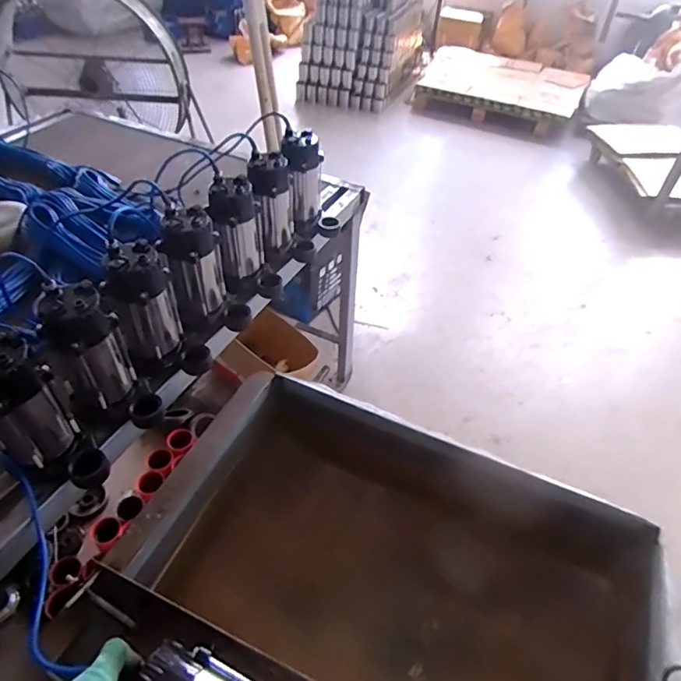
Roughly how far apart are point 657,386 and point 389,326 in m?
1.113

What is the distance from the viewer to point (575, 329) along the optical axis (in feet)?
7.471

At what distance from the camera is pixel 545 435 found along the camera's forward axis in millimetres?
1889

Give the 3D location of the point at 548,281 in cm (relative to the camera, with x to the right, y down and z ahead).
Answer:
(97.9, -27.6, 243.1)

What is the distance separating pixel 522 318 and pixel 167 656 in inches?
79.73

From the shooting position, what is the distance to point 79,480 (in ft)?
2.493

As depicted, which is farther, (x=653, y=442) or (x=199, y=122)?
(x=199, y=122)

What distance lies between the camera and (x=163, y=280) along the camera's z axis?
2.793ft

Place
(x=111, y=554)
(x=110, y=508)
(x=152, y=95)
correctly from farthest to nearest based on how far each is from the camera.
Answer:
(x=152, y=95)
(x=110, y=508)
(x=111, y=554)

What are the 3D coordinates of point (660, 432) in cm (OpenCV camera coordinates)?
(119.1, 34.4, 192.8)

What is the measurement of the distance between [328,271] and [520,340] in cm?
86.7

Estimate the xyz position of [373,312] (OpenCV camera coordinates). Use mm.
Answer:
(146, -122, 2289)

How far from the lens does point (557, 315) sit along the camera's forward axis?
232.0 cm

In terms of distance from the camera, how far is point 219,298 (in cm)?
106.8

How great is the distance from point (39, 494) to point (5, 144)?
1.065 meters

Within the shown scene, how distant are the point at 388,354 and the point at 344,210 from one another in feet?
2.839

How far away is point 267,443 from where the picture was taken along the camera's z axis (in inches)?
38.34

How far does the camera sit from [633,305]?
2459mm

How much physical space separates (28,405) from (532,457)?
1576 millimetres

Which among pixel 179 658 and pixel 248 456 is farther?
pixel 248 456

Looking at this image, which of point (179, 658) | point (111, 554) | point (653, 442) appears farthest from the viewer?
point (653, 442)

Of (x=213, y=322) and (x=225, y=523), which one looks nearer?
(x=225, y=523)

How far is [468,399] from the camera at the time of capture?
1977 mm
